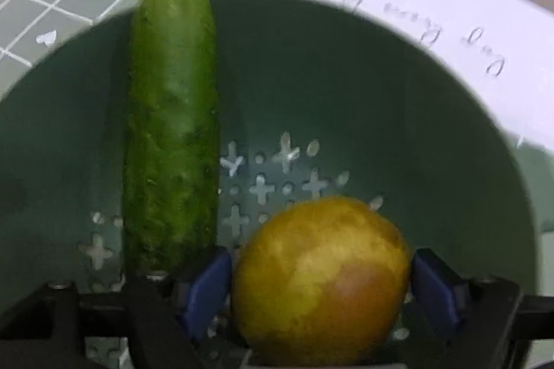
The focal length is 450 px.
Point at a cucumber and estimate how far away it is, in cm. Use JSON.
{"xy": [171, 159], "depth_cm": 14.3}
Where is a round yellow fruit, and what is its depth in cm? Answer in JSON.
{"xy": [320, 280], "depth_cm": 11.9}
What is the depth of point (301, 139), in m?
0.217
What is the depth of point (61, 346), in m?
0.062
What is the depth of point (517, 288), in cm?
9.0
